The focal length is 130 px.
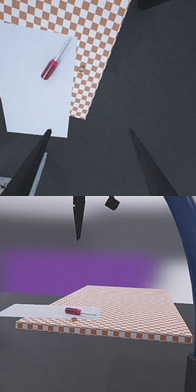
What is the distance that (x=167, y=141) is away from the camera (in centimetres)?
163.2

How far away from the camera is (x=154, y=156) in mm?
1758

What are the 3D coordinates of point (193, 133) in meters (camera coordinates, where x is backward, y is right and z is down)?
(-1.581, 1.164, 0.429)

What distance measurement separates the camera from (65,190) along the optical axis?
2.065 metres

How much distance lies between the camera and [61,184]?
1970 millimetres

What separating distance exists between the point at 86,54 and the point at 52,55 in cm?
11.0

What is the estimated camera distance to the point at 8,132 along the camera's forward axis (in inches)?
55.72

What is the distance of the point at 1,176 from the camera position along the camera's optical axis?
1797 mm

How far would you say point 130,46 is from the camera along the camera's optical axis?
1046 mm

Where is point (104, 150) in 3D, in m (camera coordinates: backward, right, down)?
(-1.646, 0.078, 0.677)

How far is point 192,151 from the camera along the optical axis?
1.750m

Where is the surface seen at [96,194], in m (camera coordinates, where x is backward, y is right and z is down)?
(-2.170, -0.035, 1.640)

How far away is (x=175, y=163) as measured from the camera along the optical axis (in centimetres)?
185.9

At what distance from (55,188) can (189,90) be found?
232.4 centimetres

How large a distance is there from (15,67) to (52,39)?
15.9 cm

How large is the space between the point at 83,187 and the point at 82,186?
3.3 centimetres

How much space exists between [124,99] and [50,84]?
0.958m

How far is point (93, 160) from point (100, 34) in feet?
5.633
